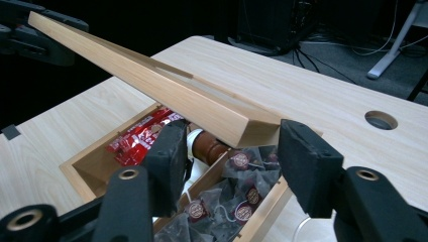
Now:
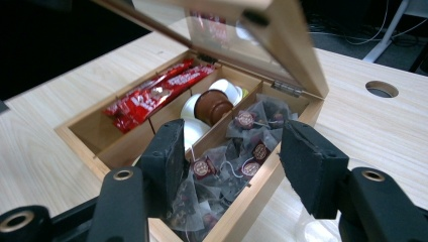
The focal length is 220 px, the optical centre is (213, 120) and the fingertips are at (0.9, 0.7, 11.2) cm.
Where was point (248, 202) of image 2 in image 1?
out of view
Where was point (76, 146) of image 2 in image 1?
[78, 186]
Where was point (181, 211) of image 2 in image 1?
out of view
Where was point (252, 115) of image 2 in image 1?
[247, 156]
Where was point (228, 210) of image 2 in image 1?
out of view
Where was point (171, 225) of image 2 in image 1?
out of view
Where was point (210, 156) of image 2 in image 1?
[204, 199]
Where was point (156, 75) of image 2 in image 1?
[157, 109]
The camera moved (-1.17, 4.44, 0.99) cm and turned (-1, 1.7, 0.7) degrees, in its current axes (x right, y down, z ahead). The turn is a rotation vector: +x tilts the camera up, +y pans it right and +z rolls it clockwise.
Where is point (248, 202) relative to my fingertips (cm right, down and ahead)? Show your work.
Same point in image 1: out of view, so can't triangulate
Estimated depth ~ 18.0 cm
Right of the camera = (x - centre x) * depth / focal length = (248 - 213) * 18.0 / 220 = 2.9 cm
Down from the camera = (y - centre y) * depth / focal length = (202 - 120) * 18.0 / 220 = 6.7 cm
From the fingertips = (right, down, depth) - fingertips = (2.9, 6.7, 18.0) - (0.9, 0.7, 11.2) = (2.0, 6.0, 6.8) cm
Between the fingers? no
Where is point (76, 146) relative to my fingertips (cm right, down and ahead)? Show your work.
Same point in image 1: (78, 186)
Lens distortion: small
Without the rotation = (78, 186) rotated by (1, -1.7, -0.7) degrees = (70, 185)
Disparity in y = 185 - 146 = 39 px
Pixels from centre = 185 - 120 = 65 px
Depth = (focal length * move down - pixels from centre * move ahead) / disparity = (220 * 4.44 - 65 * 0.99) / 39 = (976.8 - 64.35) / 39 = 912.45 / 39 = 23.4 cm
Right of the camera = (x - centre x) * depth / focal length = (76 - 213) * 23.4 / 220 = -14.6 cm
Down from the camera = (y - centre y) * depth / focal length = (146 - 120) * 23.4 / 220 = 2.8 cm
From the fingertips = (right, down, depth) - fingertips = (-14.6, 2.8, 23.4) - (0.9, 0.7, 11.2) = (-15.5, 2.1, 12.2) cm
Between the fingers? no
